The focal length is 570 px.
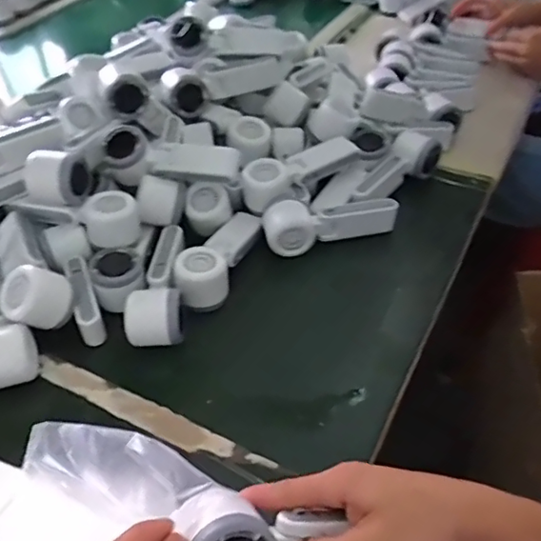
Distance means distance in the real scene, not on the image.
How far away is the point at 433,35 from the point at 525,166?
290mm

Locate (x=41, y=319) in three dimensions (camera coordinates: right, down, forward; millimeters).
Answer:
(-230, 49, 570)

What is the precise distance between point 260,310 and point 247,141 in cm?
23.2

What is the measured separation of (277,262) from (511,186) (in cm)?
51.7

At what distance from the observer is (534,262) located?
1117mm

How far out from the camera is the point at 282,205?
0.700m

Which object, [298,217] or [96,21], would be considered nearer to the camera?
[298,217]

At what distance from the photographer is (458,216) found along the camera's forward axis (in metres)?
0.774

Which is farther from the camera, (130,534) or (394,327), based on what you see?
(394,327)

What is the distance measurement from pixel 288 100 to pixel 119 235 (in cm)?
33.8

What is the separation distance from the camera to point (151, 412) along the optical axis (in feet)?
1.781

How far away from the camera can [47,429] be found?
0.405 meters

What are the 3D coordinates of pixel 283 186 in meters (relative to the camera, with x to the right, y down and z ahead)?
(0.016, -0.105, 0.707)

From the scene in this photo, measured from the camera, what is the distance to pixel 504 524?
353mm

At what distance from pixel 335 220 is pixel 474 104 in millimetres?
397

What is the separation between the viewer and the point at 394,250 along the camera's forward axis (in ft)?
2.411

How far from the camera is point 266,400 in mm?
543

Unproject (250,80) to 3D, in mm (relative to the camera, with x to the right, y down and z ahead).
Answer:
(-30, -280, 837)

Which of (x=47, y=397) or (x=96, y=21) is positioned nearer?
(x=47, y=397)

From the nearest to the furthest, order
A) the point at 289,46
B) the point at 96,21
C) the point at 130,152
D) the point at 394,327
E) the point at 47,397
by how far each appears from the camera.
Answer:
the point at 47,397 → the point at 394,327 → the point at 130,152 → the point at 289,46 → the point at 96,21

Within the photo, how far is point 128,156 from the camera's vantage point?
65.5cm

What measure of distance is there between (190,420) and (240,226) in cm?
25.7

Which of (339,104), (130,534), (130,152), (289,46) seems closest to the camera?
(130,534)
